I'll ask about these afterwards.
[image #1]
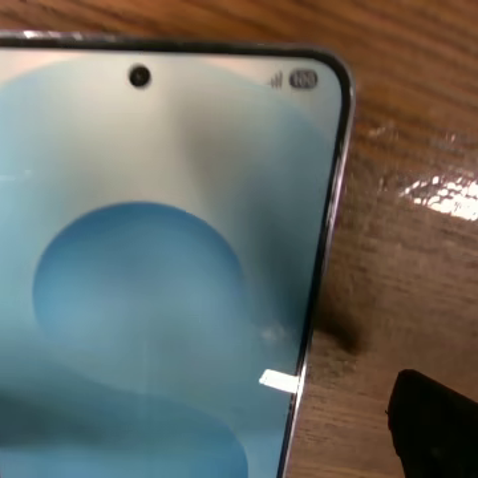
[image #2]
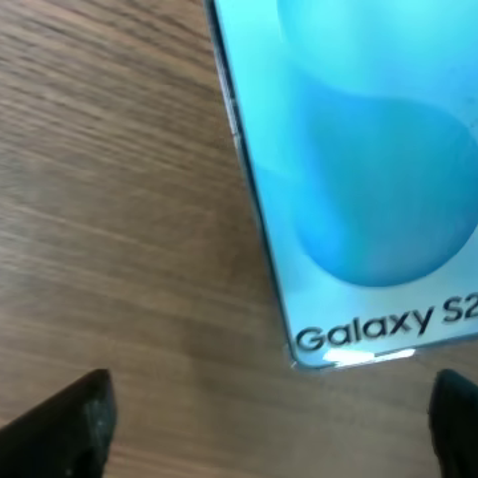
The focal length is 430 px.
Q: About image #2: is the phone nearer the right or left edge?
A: right
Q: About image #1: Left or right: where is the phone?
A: left
